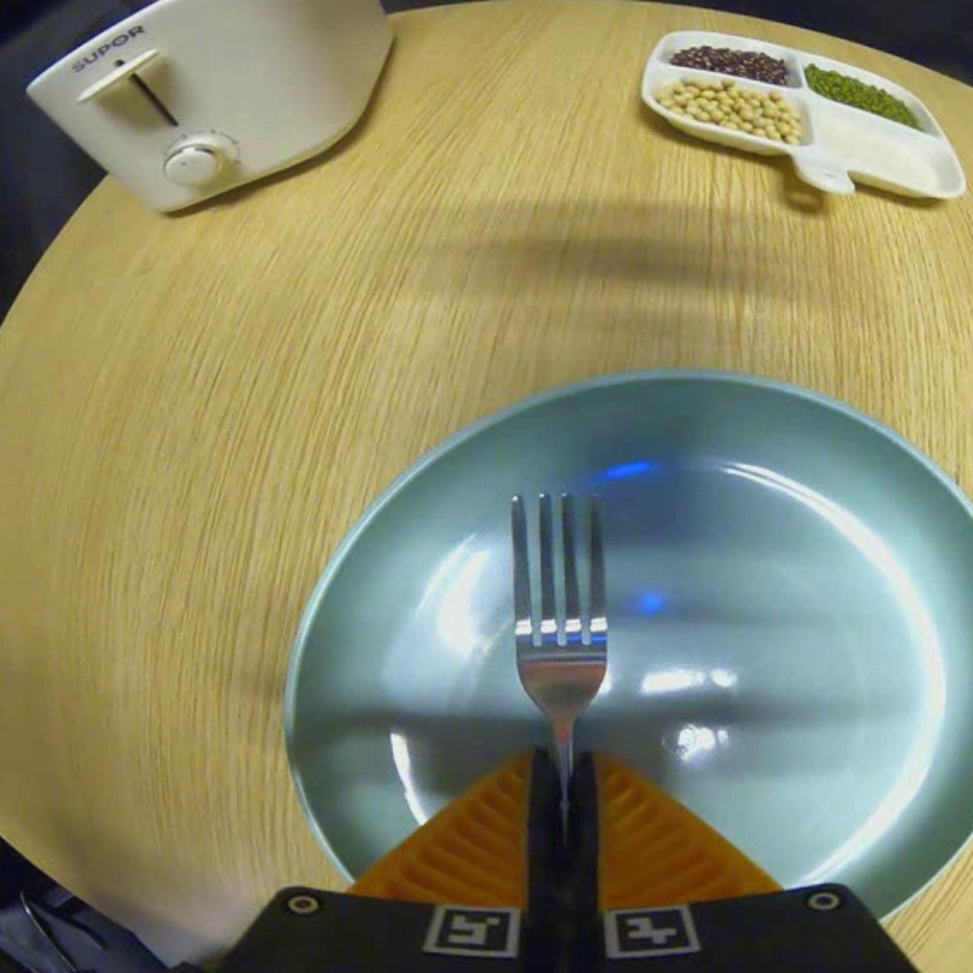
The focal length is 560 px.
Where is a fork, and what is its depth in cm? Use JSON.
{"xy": [556, 637], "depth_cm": 14.0}
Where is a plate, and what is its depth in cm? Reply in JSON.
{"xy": [815, 694], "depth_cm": 14.8}
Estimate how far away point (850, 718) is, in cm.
14.6
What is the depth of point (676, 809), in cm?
10.7
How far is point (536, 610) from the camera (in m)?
0.144
